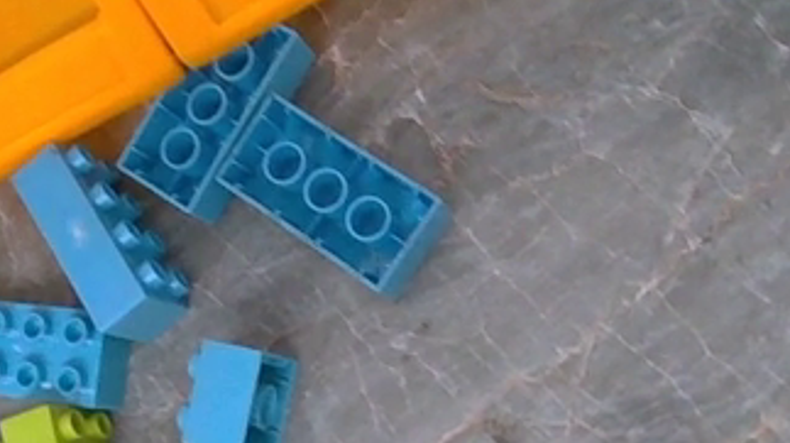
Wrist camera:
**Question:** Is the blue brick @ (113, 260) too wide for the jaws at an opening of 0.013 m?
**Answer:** yes

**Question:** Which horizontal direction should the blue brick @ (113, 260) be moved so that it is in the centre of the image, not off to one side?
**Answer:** right

